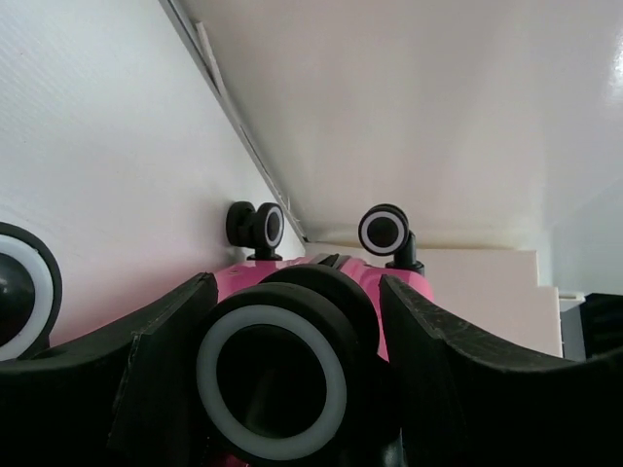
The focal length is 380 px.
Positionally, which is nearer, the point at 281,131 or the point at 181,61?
the point at 181,61

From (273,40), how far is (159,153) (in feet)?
0.572

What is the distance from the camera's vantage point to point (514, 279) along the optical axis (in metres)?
0.825

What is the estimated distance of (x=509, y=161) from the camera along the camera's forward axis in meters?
0.552

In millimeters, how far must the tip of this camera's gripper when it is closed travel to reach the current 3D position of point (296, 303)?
47

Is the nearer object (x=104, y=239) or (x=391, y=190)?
(x=104, y=239)

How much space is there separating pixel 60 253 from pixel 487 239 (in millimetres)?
854

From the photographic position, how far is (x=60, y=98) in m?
0.204

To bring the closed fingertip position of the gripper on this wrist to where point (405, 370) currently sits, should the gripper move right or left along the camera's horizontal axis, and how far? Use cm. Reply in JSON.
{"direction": "right", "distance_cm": 3.2}

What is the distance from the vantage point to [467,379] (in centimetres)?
6.4

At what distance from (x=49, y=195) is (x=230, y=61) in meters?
0.277

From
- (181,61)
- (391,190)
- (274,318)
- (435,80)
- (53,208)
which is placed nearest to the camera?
(274,318)

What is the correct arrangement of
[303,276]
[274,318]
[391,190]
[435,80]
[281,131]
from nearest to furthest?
[274,318] < [303,276] < [435,80] < [281,131] < [391,190]

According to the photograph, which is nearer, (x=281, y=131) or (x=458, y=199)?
(x=281, y=131)

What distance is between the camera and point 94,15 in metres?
0.227

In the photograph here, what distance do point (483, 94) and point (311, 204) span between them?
0.401 m

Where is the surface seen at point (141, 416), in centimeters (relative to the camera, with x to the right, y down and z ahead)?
(-3.7, 3.8, 8.1)

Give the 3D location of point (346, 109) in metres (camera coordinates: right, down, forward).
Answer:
(0.040, -0.161, 0.473)

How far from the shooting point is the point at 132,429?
0.077 m

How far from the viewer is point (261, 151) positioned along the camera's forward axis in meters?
0.583

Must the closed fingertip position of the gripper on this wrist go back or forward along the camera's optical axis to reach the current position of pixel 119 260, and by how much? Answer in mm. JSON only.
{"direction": "forward", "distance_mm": 106}

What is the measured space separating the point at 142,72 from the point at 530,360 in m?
0.300

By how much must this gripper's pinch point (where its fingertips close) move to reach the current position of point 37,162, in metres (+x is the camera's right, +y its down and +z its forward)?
(-0.134, -0.055, 0.041)

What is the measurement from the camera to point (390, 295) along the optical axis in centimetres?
12.5

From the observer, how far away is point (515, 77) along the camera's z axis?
39.3 cm

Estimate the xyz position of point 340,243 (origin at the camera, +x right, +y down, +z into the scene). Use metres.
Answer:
(0.064, 0.012, 0.948)

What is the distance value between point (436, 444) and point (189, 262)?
0.304 meters
